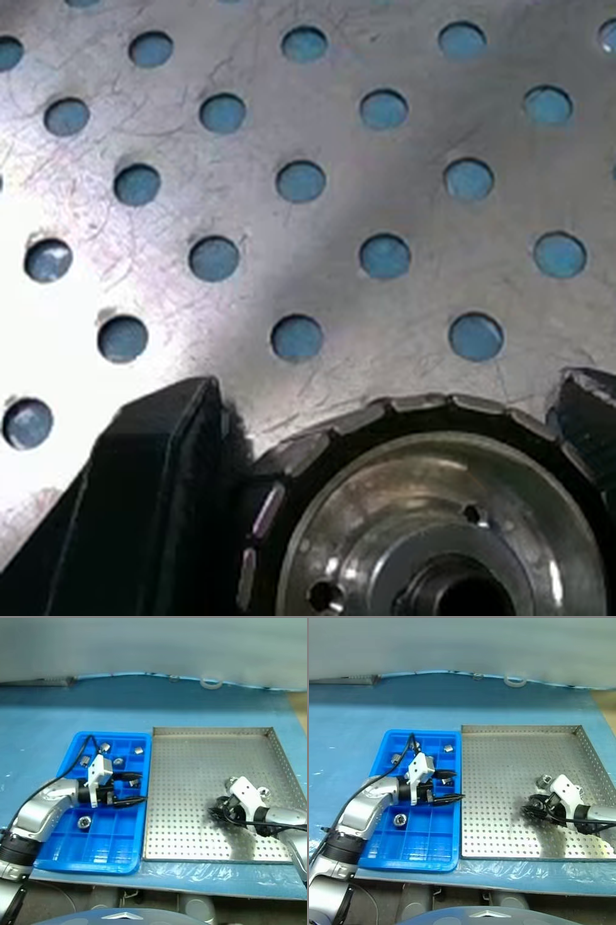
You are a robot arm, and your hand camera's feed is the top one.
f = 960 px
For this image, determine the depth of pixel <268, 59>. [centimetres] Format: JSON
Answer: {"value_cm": 12.8}
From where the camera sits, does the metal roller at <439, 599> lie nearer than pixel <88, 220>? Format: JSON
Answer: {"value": true}
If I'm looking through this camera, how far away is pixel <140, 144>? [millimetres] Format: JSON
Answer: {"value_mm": 124}
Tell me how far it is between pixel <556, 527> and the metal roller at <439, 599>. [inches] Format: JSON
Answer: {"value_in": 0.5}
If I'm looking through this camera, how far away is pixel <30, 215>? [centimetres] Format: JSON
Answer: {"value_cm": 12.0}
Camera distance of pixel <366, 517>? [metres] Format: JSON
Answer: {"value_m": 0.082}
